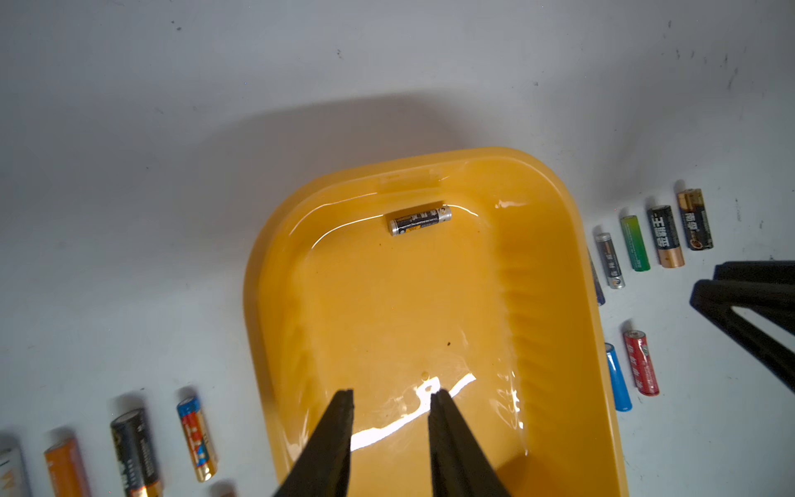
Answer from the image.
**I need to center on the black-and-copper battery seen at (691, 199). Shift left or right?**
Right

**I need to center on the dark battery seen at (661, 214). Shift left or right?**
Right

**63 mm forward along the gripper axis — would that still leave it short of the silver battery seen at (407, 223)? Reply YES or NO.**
YES

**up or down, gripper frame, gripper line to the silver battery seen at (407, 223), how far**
Up: 19 mm

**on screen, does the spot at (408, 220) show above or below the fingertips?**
Above

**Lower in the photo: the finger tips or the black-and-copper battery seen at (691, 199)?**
The finger tips

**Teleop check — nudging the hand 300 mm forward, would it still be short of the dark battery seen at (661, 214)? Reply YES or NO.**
NO

